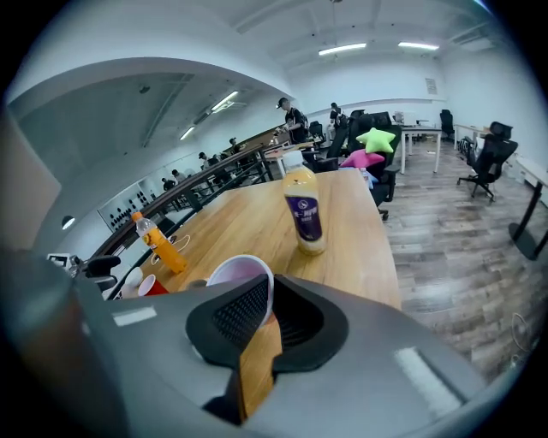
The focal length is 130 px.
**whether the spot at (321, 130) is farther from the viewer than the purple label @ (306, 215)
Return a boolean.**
True

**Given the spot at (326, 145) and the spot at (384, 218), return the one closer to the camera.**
The spot at (384, 218)

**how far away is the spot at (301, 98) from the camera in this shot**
390.4 cm

